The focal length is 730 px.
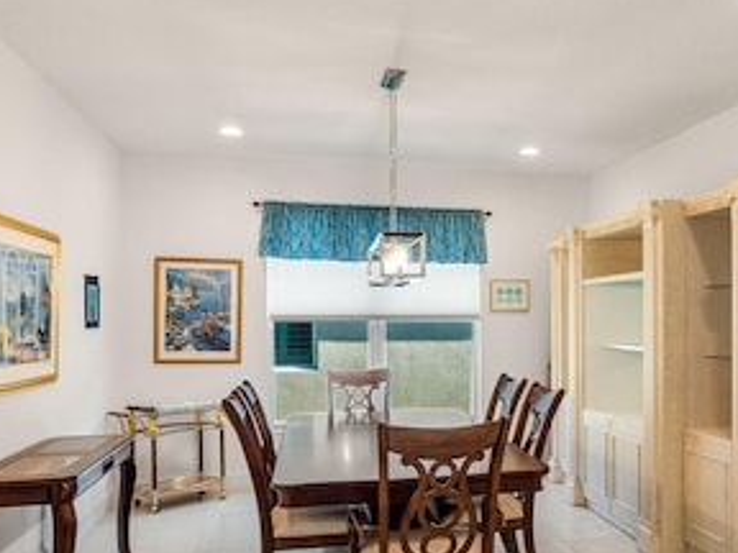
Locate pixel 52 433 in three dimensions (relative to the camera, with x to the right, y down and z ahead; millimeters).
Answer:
(-1662, 885, 4465)

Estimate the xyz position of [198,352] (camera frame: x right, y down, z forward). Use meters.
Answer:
(-1.23, 0.60, 6.02)

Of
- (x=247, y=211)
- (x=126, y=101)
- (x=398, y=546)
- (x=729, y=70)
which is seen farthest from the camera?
(x=247, y=211)

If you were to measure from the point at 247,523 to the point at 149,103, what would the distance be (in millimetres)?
2713

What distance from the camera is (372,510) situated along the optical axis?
348 centimetres

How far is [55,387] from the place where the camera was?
4.54m

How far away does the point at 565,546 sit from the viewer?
412cm

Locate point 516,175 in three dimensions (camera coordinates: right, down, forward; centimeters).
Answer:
(134, -89, 634)

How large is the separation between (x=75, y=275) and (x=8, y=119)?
4.20 feet

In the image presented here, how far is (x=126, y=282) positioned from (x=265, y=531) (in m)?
3.20

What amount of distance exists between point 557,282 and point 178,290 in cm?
293

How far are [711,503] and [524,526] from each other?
1087mm

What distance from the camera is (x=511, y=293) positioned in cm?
627

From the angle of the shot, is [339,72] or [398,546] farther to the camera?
[339,72]

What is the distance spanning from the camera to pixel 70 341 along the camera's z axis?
190 inches

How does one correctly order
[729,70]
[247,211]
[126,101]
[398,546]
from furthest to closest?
[247,211] → [126,101] → [729,70] → [398,546]

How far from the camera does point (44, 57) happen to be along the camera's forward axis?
4.09m

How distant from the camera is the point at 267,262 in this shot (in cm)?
615

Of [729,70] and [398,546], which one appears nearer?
[398,546]

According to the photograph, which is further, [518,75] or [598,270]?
[598,270]

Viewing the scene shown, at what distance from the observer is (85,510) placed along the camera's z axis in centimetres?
510

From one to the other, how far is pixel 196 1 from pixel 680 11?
6.56 ft

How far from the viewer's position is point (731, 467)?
3.33m
